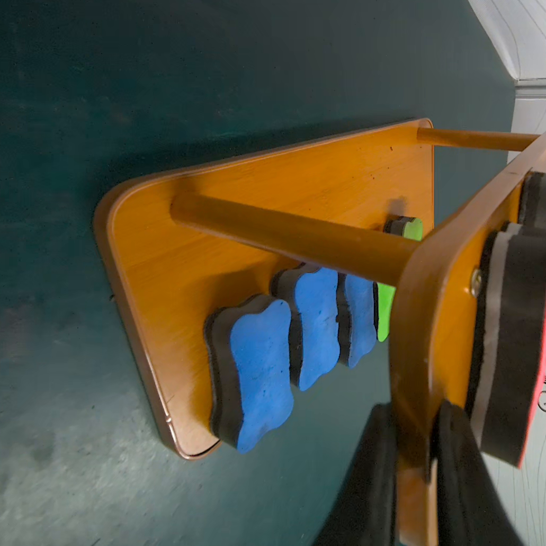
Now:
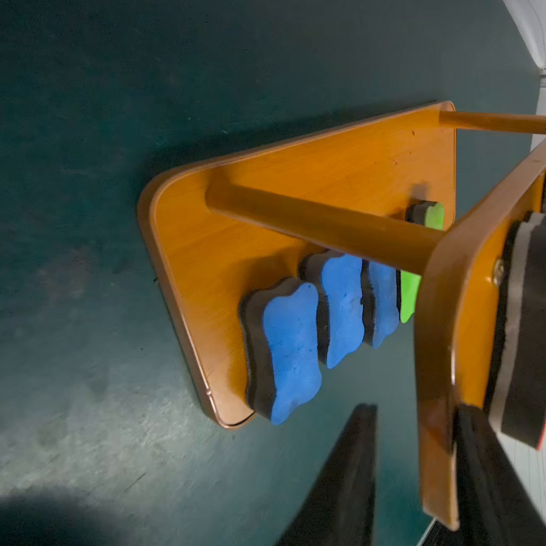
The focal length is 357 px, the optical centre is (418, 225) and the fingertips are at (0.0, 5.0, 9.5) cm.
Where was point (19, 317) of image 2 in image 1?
out of view
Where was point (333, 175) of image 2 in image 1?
[309, 188]
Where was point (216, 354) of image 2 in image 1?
[178, 377]
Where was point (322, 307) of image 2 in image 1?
[294, 325]
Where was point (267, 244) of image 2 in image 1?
[237, 259]
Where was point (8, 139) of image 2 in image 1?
out of view
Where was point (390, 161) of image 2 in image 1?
[367, 176]
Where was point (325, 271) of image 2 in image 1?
[299, 287]
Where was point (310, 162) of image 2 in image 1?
[283, 175]
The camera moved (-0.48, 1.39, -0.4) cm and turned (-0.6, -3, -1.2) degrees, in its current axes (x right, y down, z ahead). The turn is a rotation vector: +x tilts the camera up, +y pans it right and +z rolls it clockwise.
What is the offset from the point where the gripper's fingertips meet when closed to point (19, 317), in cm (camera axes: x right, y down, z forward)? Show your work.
Match in image 1: out of view, so can't triangulate
Depth by eye ≈ 12.1 cm
Right of the camera ≈ -13.6 cm
Down from the camera ≈ 2.9 cm
From the fingertips = (right, down, depth) - fingertips = (-13.6, 2.9, 12.1) - (0.0, 5.0, 9.5) = (-13.6, -2.1, 2.6) cm
Between the fingers? no
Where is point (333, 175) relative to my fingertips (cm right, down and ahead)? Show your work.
Match in image 1: (309, 188)
Lens distortion: small
Without the rotation = (309, 188) rotated by (0.6, 3, 1.2) degrees = (330, 183)
Disparity in y = 183 - 175 = 8 px, too small to triangulate
Depth by eye ≈ 23.3 cm
Right of the camera ≈ -5.5 cm
Down from the camera ≈ -3.1 cm
From the fingertips = (right, down, depth) - fingertips = (-5.5, -3.1, 23.3) - (0.0, 5.0, 9.5) = (-5.5, -8.1, 13.8) cm
Between the fingers? no
